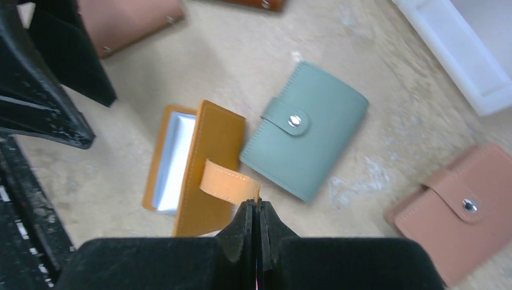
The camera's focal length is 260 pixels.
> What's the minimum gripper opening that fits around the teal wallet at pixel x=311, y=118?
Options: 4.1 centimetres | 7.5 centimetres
7.5 centimetres
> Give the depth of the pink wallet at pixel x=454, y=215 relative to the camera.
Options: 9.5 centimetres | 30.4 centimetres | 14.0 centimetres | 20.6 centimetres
20.6 centimetres
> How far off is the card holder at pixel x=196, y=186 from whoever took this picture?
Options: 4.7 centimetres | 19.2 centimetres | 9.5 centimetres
19.2 centimetres
